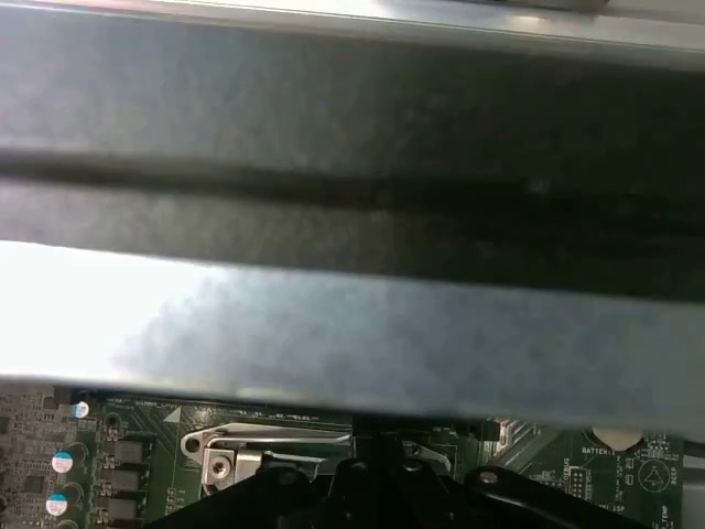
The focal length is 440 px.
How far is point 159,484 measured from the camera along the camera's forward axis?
0.17 meters

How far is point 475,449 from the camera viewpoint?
0.17 metres

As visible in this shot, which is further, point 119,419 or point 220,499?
point 119,419

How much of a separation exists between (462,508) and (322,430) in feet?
0.21

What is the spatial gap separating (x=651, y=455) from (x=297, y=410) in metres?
0.14

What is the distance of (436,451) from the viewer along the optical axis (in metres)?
0.18

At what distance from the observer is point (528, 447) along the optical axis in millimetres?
168

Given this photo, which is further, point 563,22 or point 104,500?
point 563,22

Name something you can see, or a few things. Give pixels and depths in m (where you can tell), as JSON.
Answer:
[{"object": "broad grey blurred band", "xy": [353, 219]}, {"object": "bright lever", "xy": [271, 436], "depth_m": 0.165}]

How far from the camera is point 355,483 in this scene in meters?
0.13

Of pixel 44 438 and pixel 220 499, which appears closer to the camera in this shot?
pixel 220 499

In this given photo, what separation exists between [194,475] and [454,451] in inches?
4.08

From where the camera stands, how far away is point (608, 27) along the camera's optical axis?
206 mm

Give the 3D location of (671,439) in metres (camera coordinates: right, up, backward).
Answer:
(0.126, -0.067, -0.169)

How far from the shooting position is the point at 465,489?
0.434 feet

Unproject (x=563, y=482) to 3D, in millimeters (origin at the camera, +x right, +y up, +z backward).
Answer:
(83, -82, -168)

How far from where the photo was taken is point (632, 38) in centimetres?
20.6

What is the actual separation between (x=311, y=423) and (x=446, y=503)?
0.06m
